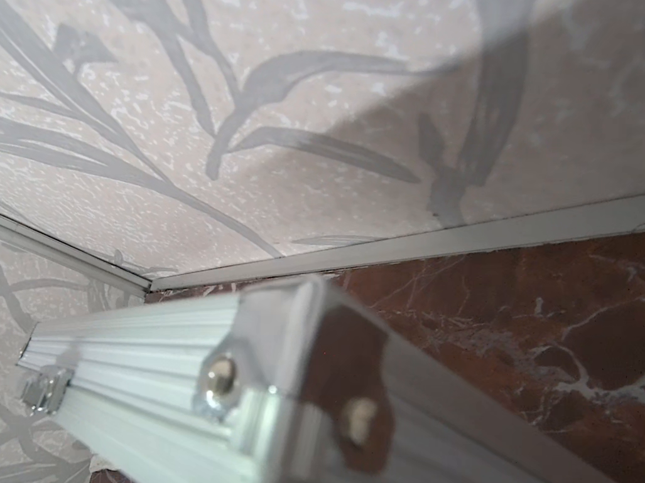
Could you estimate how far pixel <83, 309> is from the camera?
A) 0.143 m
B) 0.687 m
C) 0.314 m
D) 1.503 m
B
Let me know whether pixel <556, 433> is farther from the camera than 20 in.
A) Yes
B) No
B
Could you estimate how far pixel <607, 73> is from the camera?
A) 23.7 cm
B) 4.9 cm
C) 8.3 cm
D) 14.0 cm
A
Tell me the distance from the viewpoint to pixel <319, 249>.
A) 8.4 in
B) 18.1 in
B
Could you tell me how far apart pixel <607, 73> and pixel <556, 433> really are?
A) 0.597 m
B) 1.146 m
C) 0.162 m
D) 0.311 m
C
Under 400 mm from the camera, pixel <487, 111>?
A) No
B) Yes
B
